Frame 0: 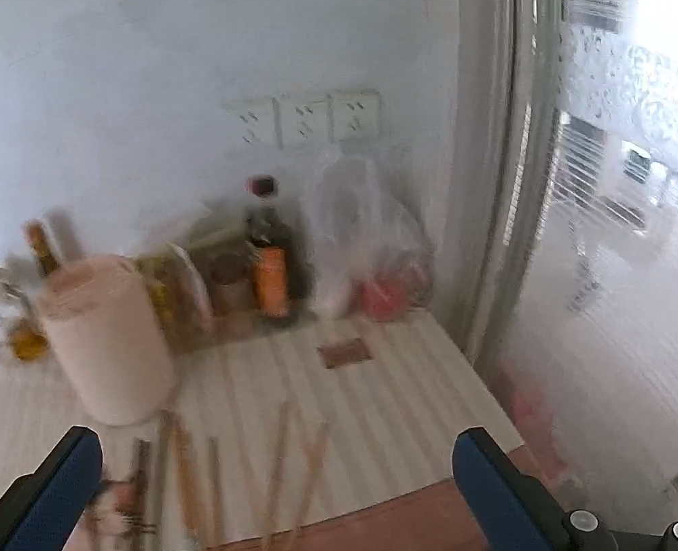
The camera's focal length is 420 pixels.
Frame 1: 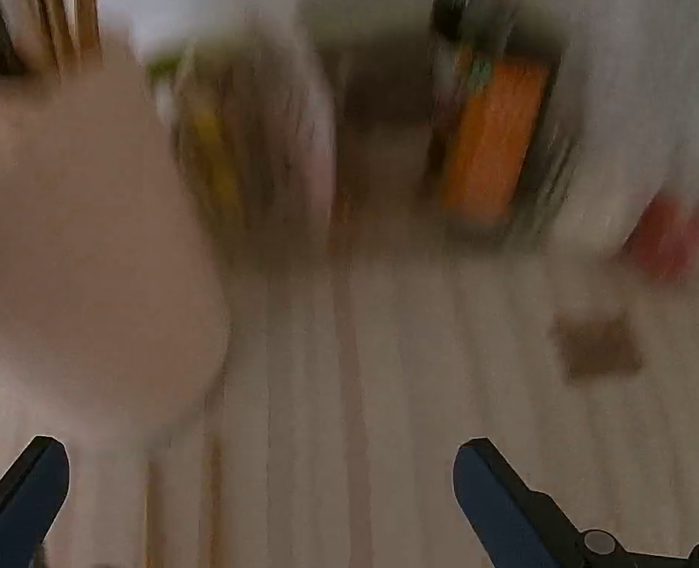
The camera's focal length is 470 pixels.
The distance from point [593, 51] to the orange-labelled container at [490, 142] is 9 centimetres.
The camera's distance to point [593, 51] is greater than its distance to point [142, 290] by 3 centimetres.
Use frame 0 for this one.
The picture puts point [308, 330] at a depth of 67 centimetres.
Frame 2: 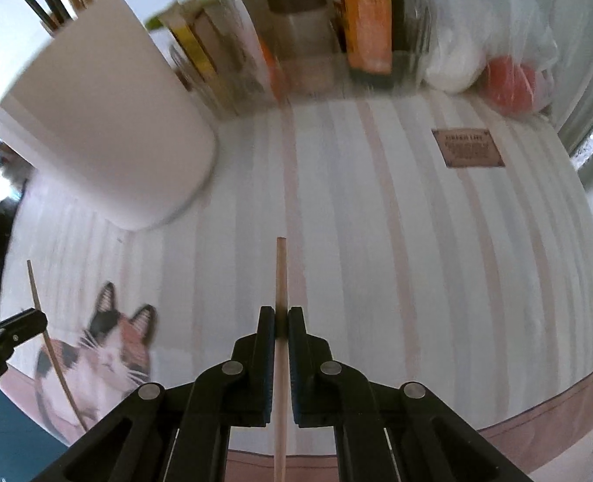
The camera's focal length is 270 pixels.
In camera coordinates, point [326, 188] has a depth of 21 centimetres.
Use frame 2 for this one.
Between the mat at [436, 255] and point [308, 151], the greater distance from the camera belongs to point [308, 151].
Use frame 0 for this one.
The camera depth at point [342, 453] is 49 centimetres.
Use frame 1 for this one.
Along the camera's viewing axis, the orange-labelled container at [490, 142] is 26 centimetres out.
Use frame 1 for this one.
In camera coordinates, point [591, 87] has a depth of 23 centimetres.
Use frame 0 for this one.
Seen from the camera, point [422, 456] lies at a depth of 49 centimetres.
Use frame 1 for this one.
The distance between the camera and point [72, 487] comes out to 22 centimetres.
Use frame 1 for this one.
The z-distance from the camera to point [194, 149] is 25 centimetres.
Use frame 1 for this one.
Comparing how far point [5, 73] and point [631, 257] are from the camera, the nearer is point [5, 73].
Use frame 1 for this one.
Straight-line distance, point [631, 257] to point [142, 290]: 34 centimetres.
